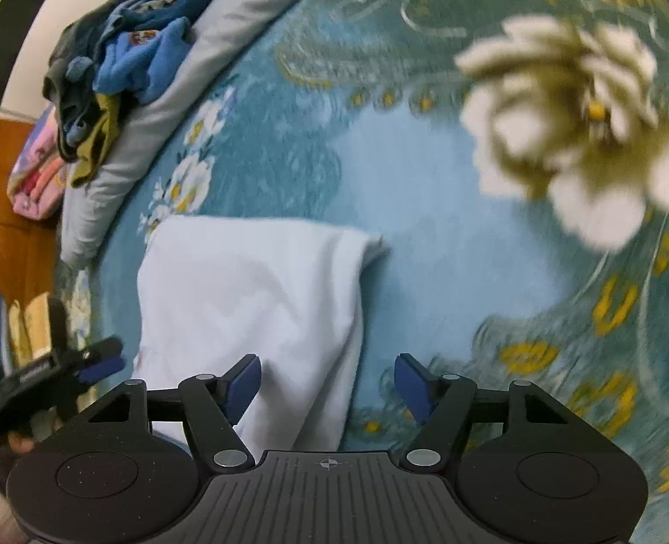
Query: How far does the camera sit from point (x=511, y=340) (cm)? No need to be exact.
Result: It's roughly 13cm from the lens.
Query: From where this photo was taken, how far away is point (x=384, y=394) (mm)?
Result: Looks like 166mm.
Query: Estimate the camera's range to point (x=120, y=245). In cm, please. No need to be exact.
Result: Its depth is about 44cm.
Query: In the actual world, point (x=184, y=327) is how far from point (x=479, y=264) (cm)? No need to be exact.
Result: That's roughly 19cm.
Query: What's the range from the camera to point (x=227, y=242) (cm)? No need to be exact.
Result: Looks like 19cm.
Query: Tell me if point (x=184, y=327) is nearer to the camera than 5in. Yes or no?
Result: no
